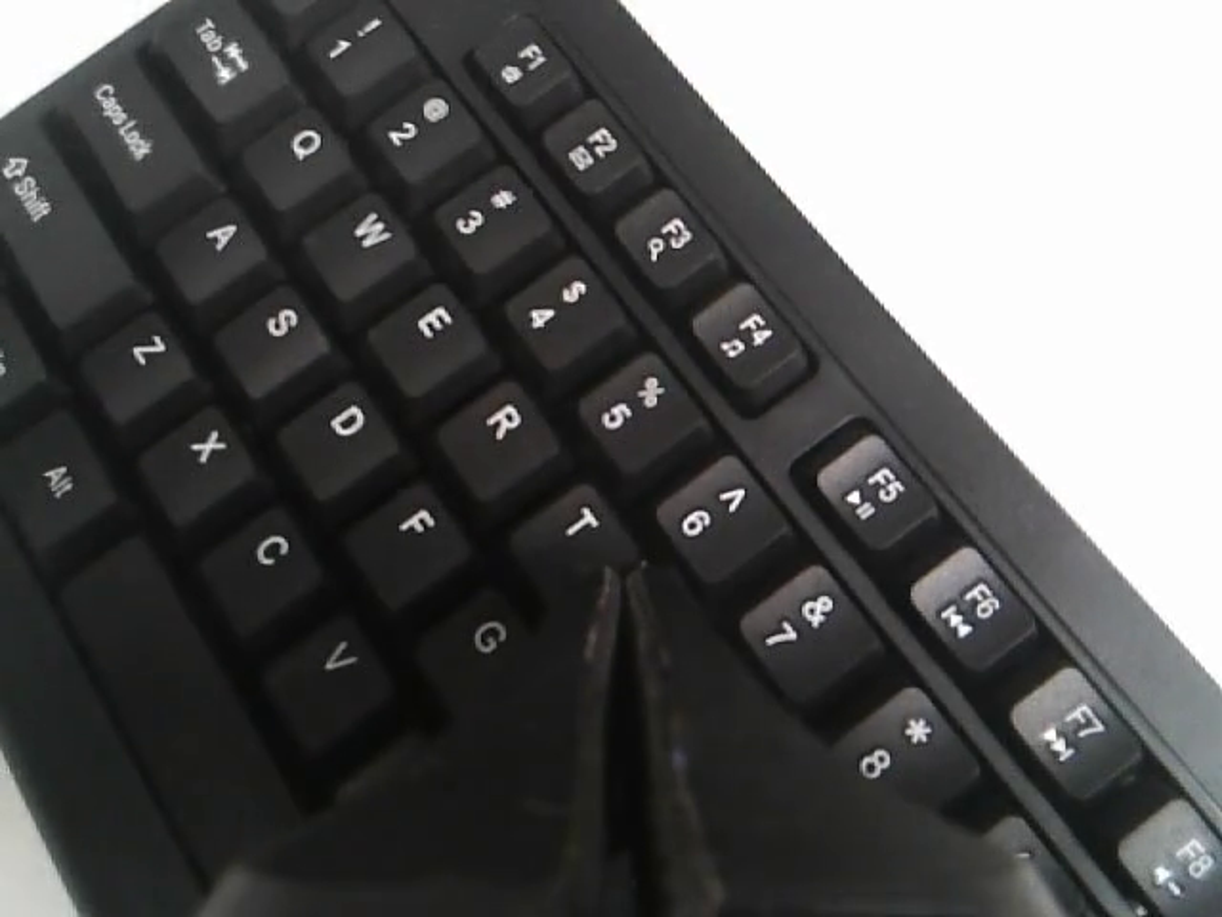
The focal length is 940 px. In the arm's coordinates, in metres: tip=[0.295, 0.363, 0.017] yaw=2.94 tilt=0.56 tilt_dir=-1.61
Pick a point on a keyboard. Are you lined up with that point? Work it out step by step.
Keyboard: pixel (405, 325)
Going straight down, the gripper lands at: (625, 680)
Gap right in the picture ≈ -0.034 m
Gap up in the picture ≈ 0.051 m
Picture right, in the arm's axes = (cos(yaw), sin(yaw)) = (cos(2.94), sin(2.94)) = (-0.980, 0.200)
Picture up, in the arm's axes = (-sin(yaw), cos(yaw)) = (-0.200, -0.980)
Move = gap right · picture right + gap up · picture up = -0.034 · (-0.980, 0.200) + 0.051 · (-0.200, -0.980) = (0.023, -0.057) m
Goal = tip + move = (0.295, 0.363) + (0.023, -0.057) = (0.318, 0.306) m
Length of the move = √(0.023² + (-0.057)²) = 0.061 m
Lined up (within 0.02 m)? 0.061 ≥ 0.02, so no
